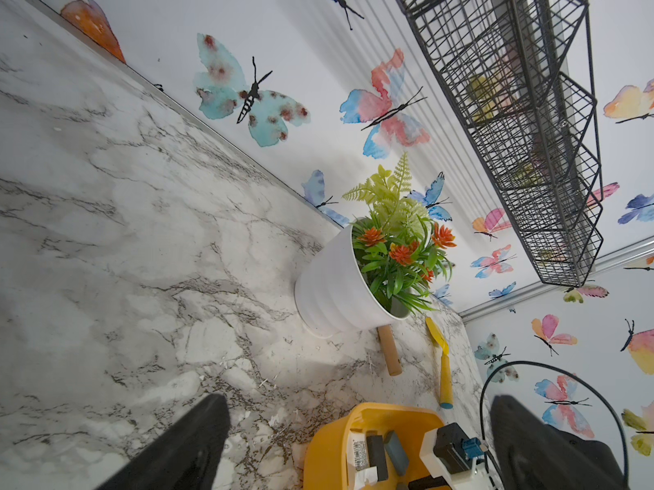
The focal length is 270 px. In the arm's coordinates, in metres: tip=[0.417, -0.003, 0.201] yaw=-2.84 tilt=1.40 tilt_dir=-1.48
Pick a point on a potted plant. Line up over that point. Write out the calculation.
Potted plant: pixel (363, 284)
Where the gripper would land: (133, 483)
Error right in the picture ≈ 0.091 m
Error up in the picture ≈ 0.152 m
Picture right, in the arm's axes = (cos(yaw), sin(yaw)) = (cos(-2.84), sin(-2.84)) = (-0.955, -0.297)
Picture up, in the arm's axes = (-sin(yaw), cos(yaw)) = (0.297, -0.955)
Move = error right × picture right + error up × picture up = 0.091 × (-0.955, -0.297) + 0.152 × (0.297, -0.955) = (-0.042, -0.172) m
Goal = tip + move = (0.417, -0.003) + (-0.042, -0.172) = (0.375, -0.175) m
Distance to move = √((-0.042)² + (-0.172)²) = 0.177 m
Lined up before the move (within 0.02 m)? 0.177 ≥ 0.02, so no
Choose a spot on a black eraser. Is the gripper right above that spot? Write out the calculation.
Black eraser: pixel (376, 455)
Where the gripper would land: (133, 483)
Error right in the picture ≈ 0.244 m
Error up in the picture ≈ 0.055 m
Picture right, in the arm's axes = (cos(yaw), sin(yaw)) = (cos(-2.84), sin(-2.84)) = (-0.955, -0.297)
Picture up, in the arm's axes = (-sin(yaw), cos(yaw)) = (0.297, -0.955)
Move = error right × picture right + error up × picture up = 0.244 × (-0.955, -0.297) + 0.055 × (0.297, -0.955) = (-0.217, -0.125) m
Goal = tip + move = (0.417, -0.003) + (-0.217, -0.125) = (0.200, -0.128) m
Distance to move = √((-0.217)² + (-0.125)²) = 0.250 m
Lined up (within 0.02 m)? 0.250 ≥ 0.02, so no
